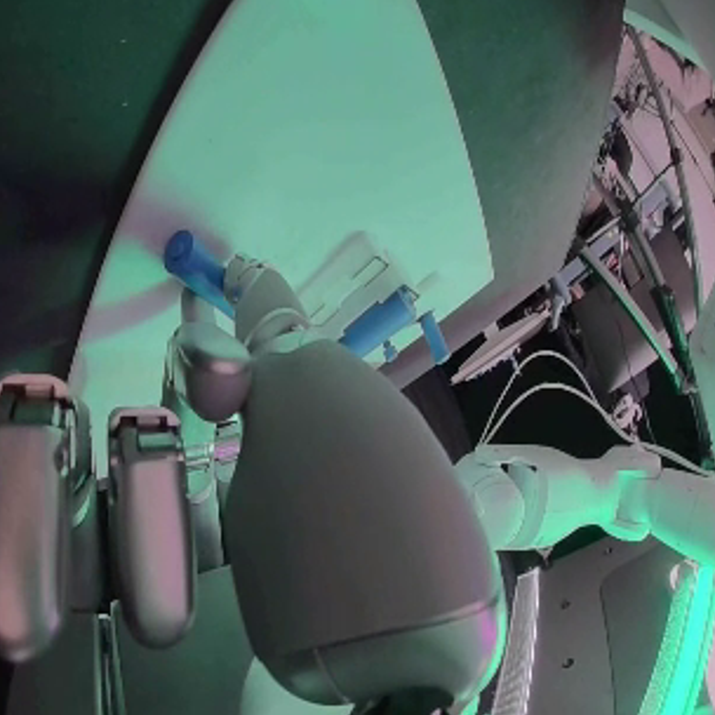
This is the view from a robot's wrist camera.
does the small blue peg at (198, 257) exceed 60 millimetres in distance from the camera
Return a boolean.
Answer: true
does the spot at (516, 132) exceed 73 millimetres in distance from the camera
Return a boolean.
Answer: true
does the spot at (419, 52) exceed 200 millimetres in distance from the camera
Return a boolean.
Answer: false
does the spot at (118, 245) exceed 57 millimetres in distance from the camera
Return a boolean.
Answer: true
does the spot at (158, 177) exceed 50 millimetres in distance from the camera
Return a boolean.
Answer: true
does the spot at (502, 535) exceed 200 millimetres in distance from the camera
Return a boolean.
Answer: true
